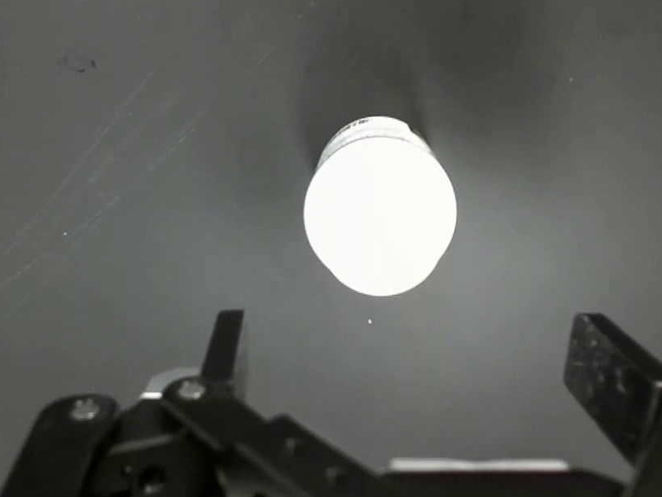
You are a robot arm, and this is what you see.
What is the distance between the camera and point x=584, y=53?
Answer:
It's about 0.270 meters away.
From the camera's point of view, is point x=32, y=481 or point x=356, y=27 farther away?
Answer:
Point x=356, y=27, by depth.
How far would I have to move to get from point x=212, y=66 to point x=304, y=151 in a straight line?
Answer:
Estimated: 0.058 meters.
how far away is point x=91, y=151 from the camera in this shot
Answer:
0.292 meters, roughly.
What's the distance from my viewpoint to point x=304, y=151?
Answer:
0.289 meters or so.
